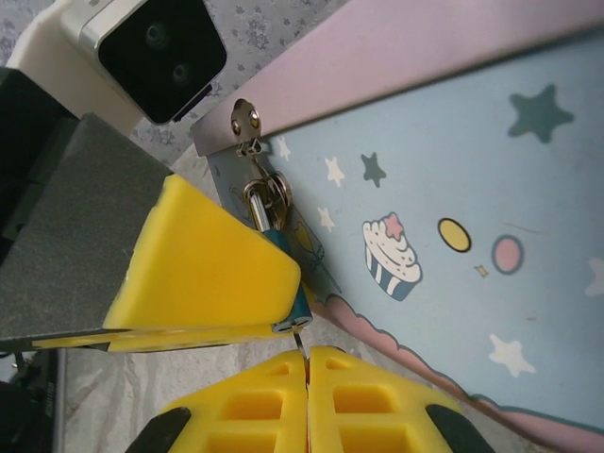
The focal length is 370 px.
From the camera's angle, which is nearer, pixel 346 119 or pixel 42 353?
pixel 346 119

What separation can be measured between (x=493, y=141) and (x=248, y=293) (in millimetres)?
58

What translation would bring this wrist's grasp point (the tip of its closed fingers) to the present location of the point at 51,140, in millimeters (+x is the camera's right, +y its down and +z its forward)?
(-69, -59, 5)

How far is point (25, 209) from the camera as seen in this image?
0.296 feet

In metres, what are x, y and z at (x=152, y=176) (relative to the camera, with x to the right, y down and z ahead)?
(-0.034, -0.011, 0.082)

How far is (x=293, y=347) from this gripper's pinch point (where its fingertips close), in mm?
139

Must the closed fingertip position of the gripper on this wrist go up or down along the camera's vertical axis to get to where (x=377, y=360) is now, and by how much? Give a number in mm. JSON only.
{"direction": "down", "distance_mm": 33}

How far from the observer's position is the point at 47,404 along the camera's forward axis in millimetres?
344

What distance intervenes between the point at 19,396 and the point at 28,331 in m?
0.360

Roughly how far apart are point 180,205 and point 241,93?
0.042 meters

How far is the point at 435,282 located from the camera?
0.069 meters

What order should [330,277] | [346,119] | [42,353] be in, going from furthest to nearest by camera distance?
[42,353], [330,277], [346,119]

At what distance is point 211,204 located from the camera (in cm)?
8.2

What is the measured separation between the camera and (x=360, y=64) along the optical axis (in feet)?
0.199

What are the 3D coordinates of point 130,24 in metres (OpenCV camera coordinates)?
(-0.054, -0.064, 0.114)

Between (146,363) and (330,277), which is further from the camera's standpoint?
(146,363)

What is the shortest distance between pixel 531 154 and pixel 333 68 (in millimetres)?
37

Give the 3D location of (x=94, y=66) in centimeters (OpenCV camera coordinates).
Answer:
(-7.0, -5.4, 12.3)

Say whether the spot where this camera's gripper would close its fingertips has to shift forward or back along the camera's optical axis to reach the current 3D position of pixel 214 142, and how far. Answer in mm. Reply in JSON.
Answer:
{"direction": "forward", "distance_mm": 46}

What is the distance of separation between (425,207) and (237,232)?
4.1 centimetres

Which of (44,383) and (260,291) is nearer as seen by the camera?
(260,291)

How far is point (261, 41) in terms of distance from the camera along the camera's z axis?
634mm

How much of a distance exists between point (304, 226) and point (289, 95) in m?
0.037

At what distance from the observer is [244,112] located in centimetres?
10.4

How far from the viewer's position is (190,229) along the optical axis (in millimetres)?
79

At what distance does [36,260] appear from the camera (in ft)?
0.259

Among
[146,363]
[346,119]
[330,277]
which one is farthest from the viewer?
[146,363]
